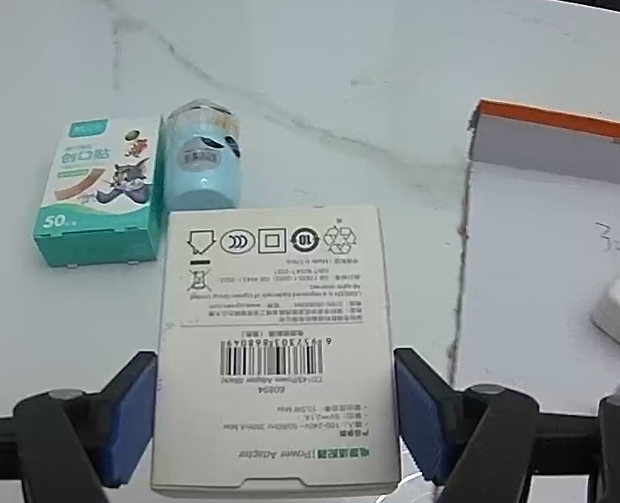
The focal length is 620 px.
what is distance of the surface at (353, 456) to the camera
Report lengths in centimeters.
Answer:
12.4 cm
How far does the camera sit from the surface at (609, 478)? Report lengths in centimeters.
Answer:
6.9 cm
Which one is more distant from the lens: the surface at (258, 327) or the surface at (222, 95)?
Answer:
the surface at (222, 95)
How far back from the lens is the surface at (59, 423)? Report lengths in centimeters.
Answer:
8.7 cm
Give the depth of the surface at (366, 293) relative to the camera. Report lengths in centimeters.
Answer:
14.2 cm
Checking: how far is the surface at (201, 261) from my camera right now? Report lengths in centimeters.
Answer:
14.6 cm
